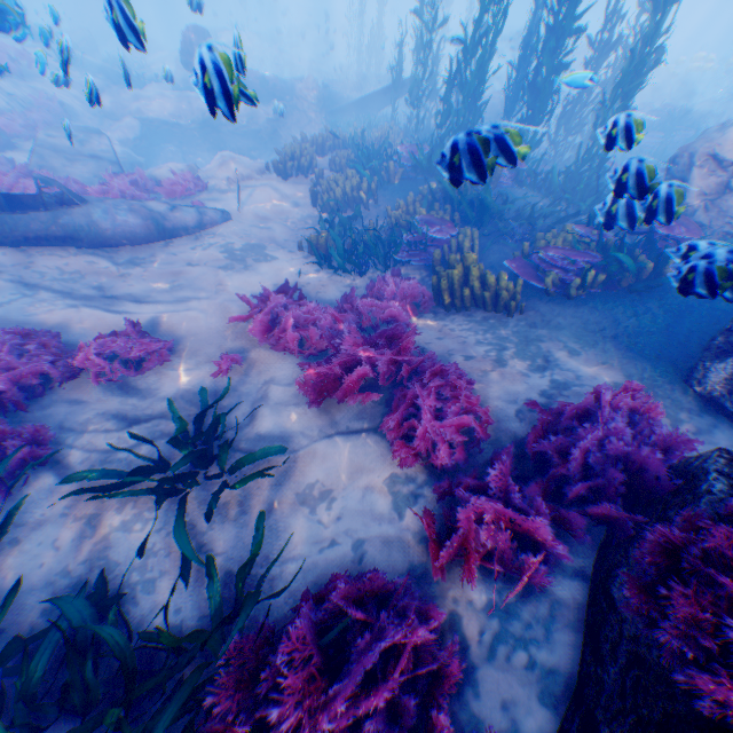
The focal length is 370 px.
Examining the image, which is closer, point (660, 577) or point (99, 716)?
point (660, 577)

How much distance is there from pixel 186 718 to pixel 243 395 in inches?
124

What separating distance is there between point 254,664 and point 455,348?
13.7 feet

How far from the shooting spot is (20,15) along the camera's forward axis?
717 cm

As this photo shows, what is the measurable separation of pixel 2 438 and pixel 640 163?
697 centimetres

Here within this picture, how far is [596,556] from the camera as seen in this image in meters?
3.01

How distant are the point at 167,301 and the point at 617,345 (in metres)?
7.25

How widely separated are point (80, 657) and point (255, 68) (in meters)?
37.8

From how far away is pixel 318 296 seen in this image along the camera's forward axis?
7.07m

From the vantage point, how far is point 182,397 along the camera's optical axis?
4.90 metres

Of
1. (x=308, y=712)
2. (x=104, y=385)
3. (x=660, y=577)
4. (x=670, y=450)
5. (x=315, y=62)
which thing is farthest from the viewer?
(x=315, y=62)

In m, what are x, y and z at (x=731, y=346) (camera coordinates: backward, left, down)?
(-4.33, -4.31, -0.24)

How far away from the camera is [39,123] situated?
1372 cm

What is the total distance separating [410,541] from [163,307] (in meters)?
5.69

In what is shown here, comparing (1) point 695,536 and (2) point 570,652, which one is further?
(2) point 570,652

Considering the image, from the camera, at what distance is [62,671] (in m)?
2.79

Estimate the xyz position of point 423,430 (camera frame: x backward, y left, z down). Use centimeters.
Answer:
(-364, -56, 63)

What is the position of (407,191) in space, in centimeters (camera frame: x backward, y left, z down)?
(-1014, -112, -483)

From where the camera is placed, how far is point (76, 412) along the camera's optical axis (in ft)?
15.0

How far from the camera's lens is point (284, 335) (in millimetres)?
5453

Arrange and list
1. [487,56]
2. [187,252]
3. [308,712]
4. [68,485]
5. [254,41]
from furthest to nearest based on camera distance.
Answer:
1. [254,41]
2. [487,56]
3. [187,252]
4. [68,485]
5. [308,712]

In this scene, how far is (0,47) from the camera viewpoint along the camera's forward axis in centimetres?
1642

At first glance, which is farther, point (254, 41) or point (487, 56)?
point (254, 41)
